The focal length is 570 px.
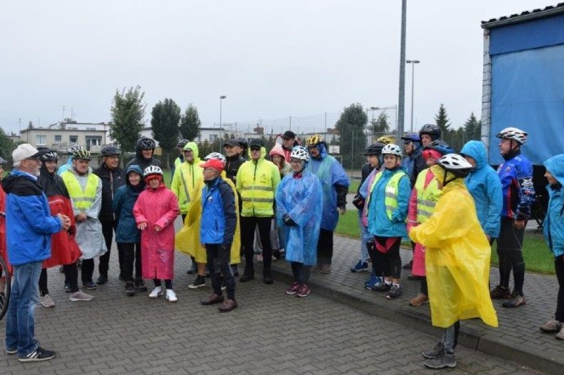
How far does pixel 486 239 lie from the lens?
17.4 feet

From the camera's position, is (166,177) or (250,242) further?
(166,177)

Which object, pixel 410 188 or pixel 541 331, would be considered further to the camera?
pixel 410 188

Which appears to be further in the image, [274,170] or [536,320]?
[274,170]

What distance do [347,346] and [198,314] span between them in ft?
6.68

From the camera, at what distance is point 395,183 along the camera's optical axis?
7283 millimetres

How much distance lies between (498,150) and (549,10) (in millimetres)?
2893

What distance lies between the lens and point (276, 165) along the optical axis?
9180 mm

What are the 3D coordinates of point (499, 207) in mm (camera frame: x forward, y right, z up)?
(6295, 2372, -215)

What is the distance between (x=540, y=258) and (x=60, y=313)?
7.59 metres

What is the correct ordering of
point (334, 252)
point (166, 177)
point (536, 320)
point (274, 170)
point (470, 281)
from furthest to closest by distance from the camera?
point (166, 177)
point (334, 252)
point (274, 170)
point (536, 320)
point (470, 281)

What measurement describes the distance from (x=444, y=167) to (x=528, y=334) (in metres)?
2.11

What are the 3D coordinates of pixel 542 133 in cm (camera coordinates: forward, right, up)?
(1182, 529, 109)

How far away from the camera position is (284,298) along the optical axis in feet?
25.8

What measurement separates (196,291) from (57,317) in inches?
79.1

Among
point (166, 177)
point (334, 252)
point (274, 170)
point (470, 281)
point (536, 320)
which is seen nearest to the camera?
point (470, 281)

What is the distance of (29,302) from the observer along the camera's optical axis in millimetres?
5338

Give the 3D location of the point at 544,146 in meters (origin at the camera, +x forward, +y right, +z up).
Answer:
(11.75, 5.31, 0.82)

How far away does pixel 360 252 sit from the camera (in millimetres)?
10762

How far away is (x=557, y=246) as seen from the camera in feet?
18.7

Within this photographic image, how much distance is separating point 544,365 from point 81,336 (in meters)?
4.67

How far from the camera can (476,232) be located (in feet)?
17.1

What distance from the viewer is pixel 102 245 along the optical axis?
315 inches
